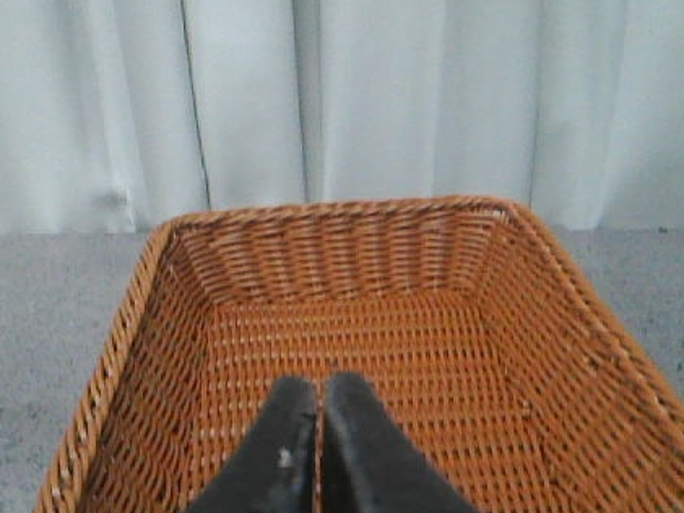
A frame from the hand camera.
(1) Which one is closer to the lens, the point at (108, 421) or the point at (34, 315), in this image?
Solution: point at (108, 421)
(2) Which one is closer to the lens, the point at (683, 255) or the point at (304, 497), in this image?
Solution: point at (304, 497)
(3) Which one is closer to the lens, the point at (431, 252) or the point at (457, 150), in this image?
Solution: point at (431, 252)
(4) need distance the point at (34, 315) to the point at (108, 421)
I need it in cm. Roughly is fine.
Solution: 24
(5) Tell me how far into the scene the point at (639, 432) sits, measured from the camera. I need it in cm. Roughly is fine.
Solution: 33
